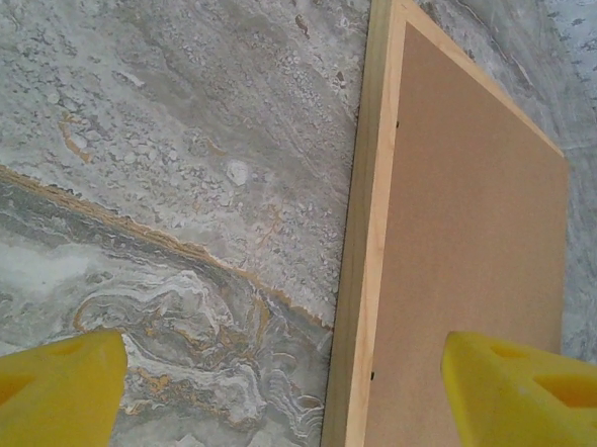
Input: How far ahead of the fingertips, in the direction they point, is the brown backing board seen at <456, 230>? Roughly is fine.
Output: approx. 6 inches
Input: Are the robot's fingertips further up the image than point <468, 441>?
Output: yes
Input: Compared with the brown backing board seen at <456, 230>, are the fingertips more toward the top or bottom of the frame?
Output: bottom
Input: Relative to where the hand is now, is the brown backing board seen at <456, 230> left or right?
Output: right
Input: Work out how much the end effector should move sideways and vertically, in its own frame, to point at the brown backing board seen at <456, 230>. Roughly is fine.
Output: right: 4 inches; down: 2 inches
